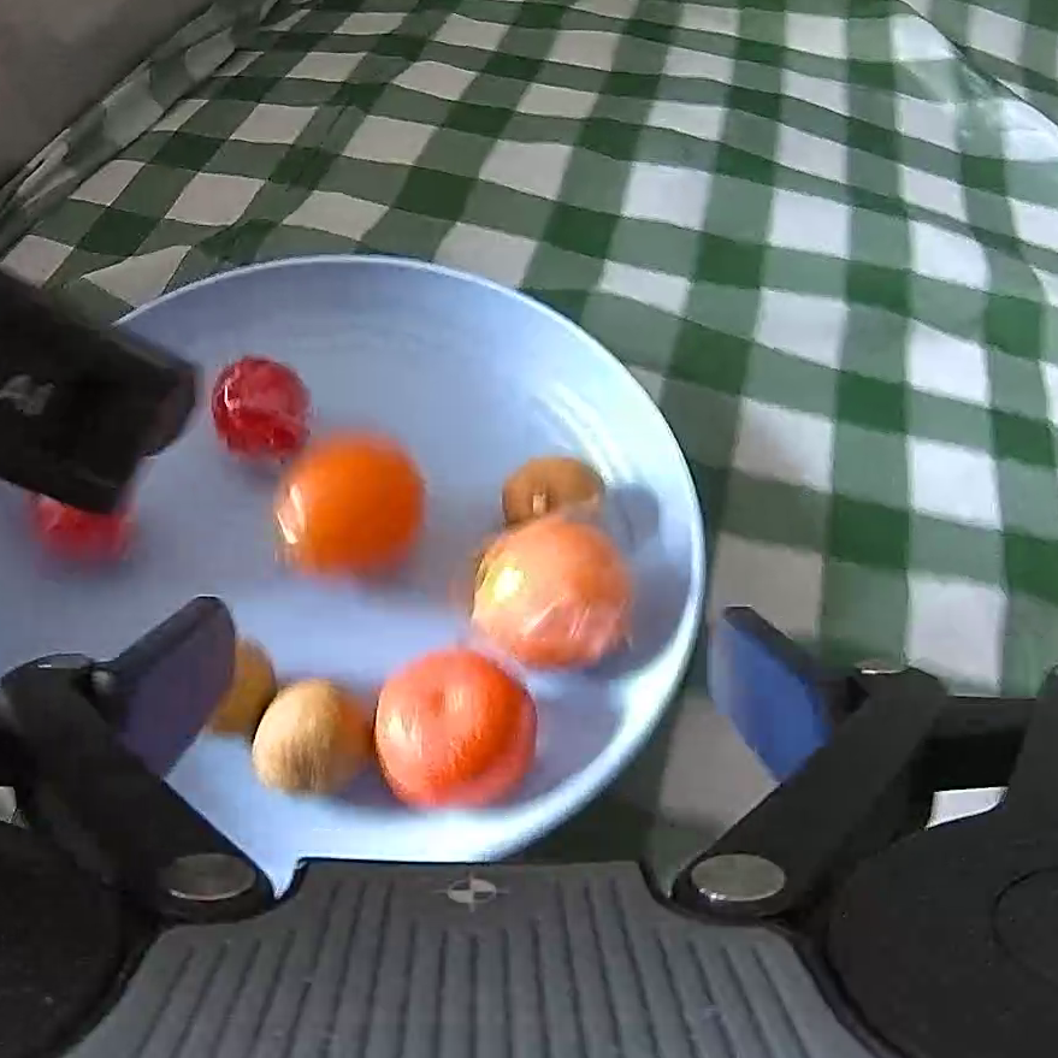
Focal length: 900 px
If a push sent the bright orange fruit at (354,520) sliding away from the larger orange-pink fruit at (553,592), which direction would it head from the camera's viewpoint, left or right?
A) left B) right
A)
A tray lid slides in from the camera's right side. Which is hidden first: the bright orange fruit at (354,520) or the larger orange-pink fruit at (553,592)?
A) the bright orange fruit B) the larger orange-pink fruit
B)
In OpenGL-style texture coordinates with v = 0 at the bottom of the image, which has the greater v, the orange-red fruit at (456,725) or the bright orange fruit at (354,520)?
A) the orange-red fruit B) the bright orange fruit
B)
